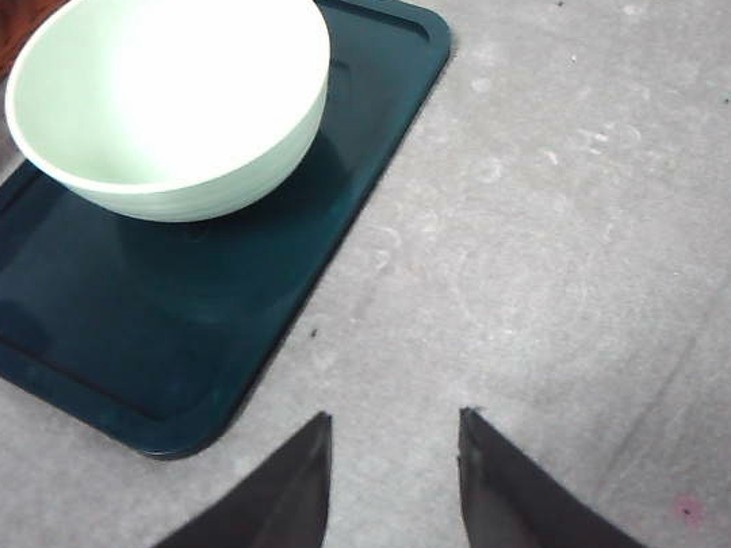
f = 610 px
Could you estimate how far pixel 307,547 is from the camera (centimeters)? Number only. 10.0
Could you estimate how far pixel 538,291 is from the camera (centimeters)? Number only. 26.4
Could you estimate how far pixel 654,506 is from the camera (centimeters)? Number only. 21.8
